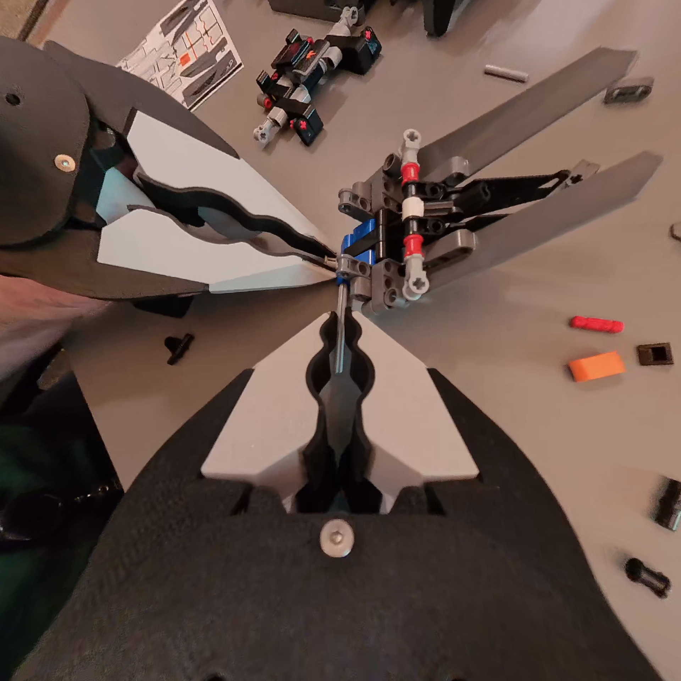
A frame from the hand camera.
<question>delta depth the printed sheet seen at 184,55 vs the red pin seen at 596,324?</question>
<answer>about 6.3 inches</answer>
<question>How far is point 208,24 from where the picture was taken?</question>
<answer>about 10.5 inches</answer>
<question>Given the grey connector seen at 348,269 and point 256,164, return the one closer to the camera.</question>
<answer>the grey connector seen at 348,269</answer>
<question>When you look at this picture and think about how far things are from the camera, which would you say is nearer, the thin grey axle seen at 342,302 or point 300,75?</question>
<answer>the thin grey axle seen at 342,302</answer>
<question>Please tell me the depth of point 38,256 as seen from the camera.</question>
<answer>about 4.1 inches</answer>
